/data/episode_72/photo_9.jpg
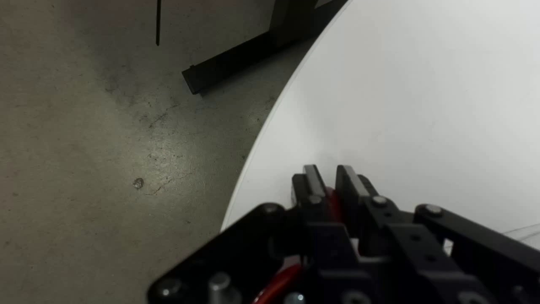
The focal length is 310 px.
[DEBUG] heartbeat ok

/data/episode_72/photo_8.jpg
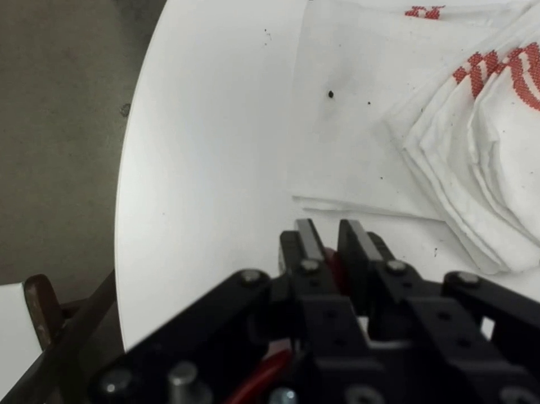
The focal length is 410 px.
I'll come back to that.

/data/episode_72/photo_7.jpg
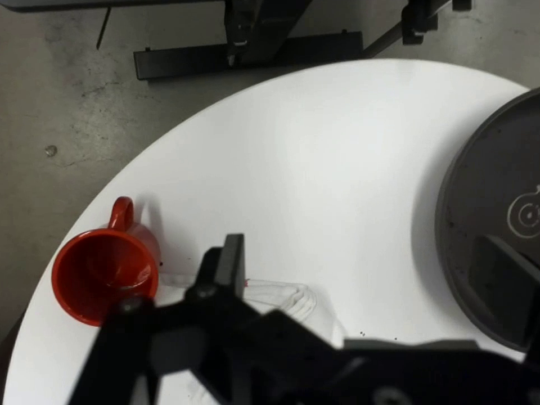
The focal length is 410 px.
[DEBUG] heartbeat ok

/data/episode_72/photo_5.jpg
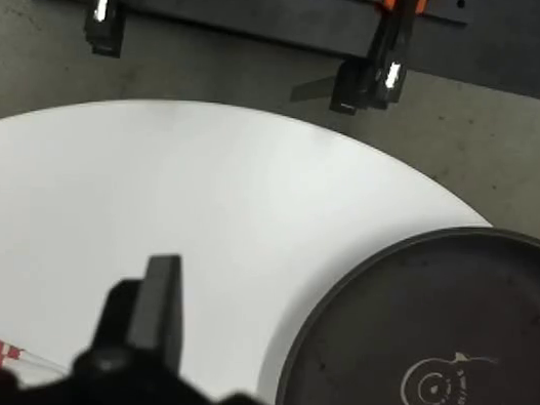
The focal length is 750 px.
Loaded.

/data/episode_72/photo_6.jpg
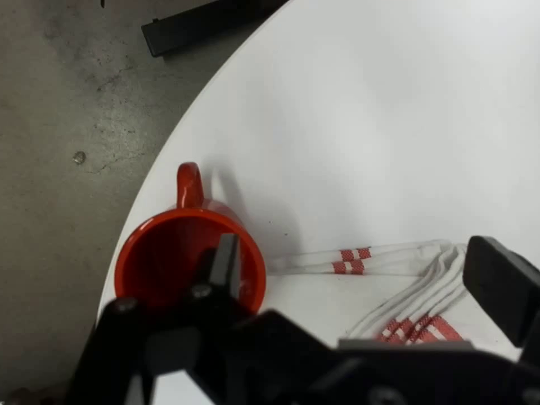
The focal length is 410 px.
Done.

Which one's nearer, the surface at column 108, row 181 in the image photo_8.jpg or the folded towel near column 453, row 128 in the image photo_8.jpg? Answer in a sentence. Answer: Of the folded towel near column 453, row 128 in the image photo_8.jpg and the surface at column 108, row 181 in the image photo_8.jpg, the one nearer the lens is the folded towel near column 453, row 128 in the image photo_8.jpg.
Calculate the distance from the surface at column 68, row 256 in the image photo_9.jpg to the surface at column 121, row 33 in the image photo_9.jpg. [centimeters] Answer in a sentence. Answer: In the real scene, the surface at column 68, row 256 in the image photo_9.jpg and the surface at column 121, row 33 in the image photo_9.jpg are separated by 65.9 cm, point to point.
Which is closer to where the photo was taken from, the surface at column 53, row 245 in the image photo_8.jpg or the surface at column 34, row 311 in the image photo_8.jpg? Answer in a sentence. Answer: Of the surface at column 34, row 311 in the image photo_8.jpg and the surface at column 53, row 245 in the image photo_8.jpg, the one nearer the lens is the surface at column 34, row 311 in the image photo_8.jpg.
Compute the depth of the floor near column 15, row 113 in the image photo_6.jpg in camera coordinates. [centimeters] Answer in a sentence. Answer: Relative to the camera, the floor near column 15, row 113 in the image photo_6.jpg sits at a depth of 98.3 cm.
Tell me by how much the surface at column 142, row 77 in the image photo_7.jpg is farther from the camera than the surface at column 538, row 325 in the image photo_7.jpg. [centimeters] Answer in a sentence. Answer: The offset in depth of the surface at column 142, row 77 in the image photo_7.jpg relative to the surface at column 538, row 325 in the image photo_7.jpg is 94.2 cm.
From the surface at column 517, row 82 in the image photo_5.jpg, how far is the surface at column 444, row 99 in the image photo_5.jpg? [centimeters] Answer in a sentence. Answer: The segment joining the surface at column 517, row 82 in the image photo_5.jpg and the surface at column 444, row 99 in the image photo_5.jpg has a length of 77.1 cm.
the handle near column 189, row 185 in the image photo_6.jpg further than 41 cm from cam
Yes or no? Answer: no
